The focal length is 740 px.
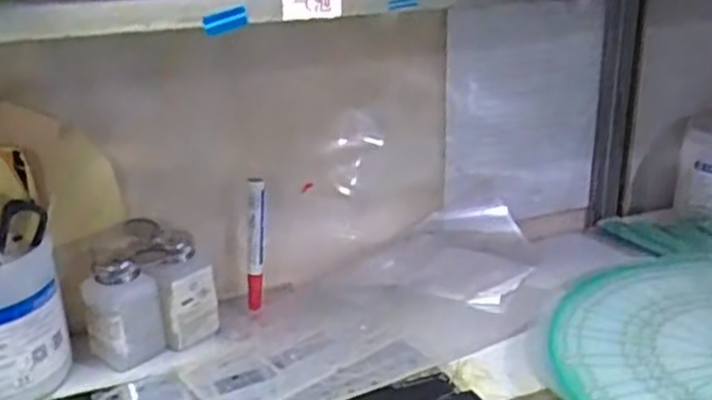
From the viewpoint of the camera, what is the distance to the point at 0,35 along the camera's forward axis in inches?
15.58

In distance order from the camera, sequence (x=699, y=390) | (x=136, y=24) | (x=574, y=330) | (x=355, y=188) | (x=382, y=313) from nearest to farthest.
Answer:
(x=136, y=24) → (x=699, y=390) → (x=574, y=330) → (x=382, y=313) → (x=355, y=188)

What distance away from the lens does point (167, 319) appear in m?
0.70

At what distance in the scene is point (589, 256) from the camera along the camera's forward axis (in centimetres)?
83.3

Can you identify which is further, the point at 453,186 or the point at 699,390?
the point at 453,186

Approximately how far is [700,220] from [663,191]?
0.290 feet

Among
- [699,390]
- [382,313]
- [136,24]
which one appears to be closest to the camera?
[136,24]

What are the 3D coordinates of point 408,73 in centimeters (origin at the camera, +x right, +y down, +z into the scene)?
(5.7, -13.8, 80.3)

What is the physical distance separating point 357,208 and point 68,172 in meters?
0.34

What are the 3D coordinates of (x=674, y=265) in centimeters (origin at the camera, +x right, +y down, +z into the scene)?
(33.5, 6.9, 77.5)

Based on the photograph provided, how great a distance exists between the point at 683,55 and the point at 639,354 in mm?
359

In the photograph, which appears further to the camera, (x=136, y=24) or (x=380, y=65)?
(x=380, y=65)

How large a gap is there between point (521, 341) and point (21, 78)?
50.9 cm

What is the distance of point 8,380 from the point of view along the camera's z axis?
0.61 m

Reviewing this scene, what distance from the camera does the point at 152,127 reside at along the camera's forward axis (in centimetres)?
77.3

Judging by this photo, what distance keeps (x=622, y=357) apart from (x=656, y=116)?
34.9cm

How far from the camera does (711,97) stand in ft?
2.89

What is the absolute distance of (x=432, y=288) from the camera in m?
0.80

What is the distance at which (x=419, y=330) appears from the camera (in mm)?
731

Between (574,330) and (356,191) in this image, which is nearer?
(574,330)

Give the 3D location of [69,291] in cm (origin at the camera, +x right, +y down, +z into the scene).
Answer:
(-28.5, 9.1, 73.4)

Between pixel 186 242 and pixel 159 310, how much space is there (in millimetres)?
69

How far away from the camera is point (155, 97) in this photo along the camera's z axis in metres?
0.74
